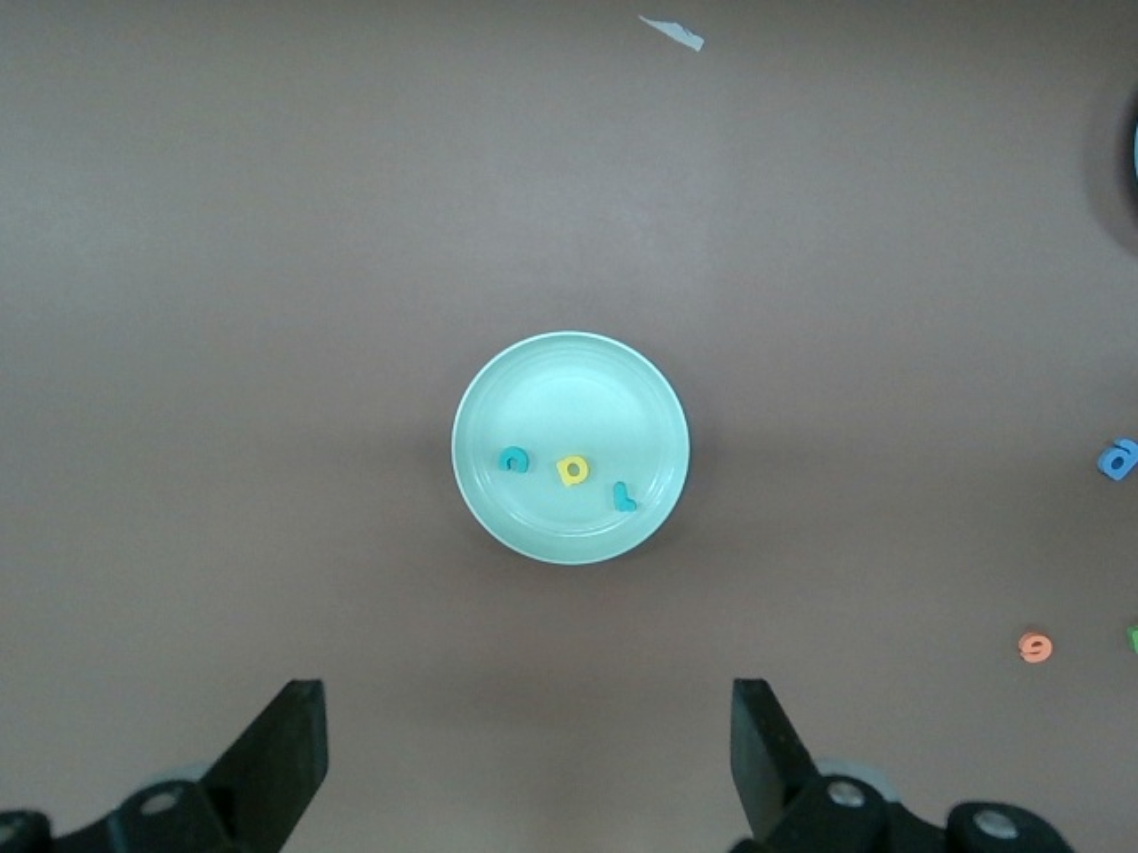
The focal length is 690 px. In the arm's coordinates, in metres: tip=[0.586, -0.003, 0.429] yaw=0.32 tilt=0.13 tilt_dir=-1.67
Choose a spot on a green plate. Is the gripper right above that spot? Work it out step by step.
Green plate: at (569, 381)
Going straight down, the gripper lands at: (588, 404)
Offset right in the image: about -0.016 m
Offset up in the image: about 0.020 m
Image right, in the arm's axes = (cos(yaw), sin(yaw)) = (cos(0.32), sin(0.32)) = (0.949, 0.315)
Image up, in the arm's axes = (-sin(yaw), cos(yaw)) = (-0.315, 0.949)
Move = offset right * image right + offset up * image up = -0.016 * (0.949, 0.315) + 0.020 * (-0.315, 0.949) = (-0.021, 0.014) m
Target = tip + move = (0.586, -0.003) + (-0.021, 0.014) = (0.565, 0.011) m
Distance to move = sqrt((-0.021)^2 + 0.014^2) = 0.025 m
Lined up (within 0.02 m)? 0.025 >= 0.02, so no
